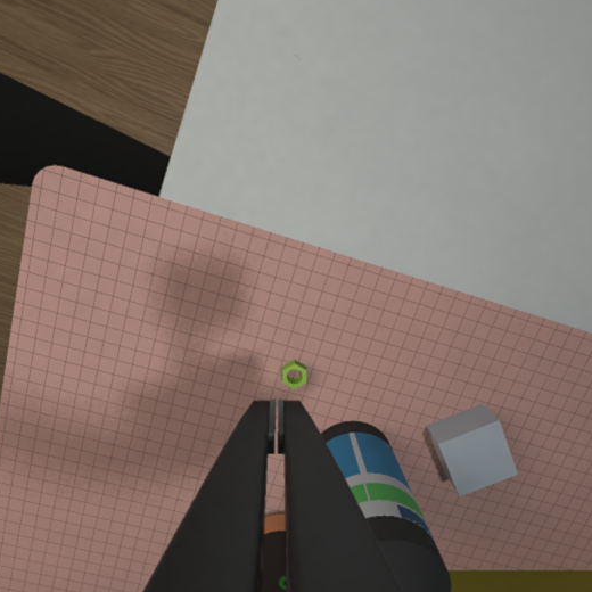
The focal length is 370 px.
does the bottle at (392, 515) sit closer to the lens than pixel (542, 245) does yes
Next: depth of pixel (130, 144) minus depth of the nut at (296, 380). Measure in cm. My estimate is 24.9 cm.
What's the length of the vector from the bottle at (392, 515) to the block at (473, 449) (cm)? Roughly 9.9 cm.
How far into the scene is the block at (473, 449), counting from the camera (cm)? 25.3 cm or so.
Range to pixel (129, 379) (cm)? 25.8 cm.
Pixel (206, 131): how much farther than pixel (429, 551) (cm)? Roughly 5.3 cm.
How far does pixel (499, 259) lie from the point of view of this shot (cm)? About 24.8 cm.
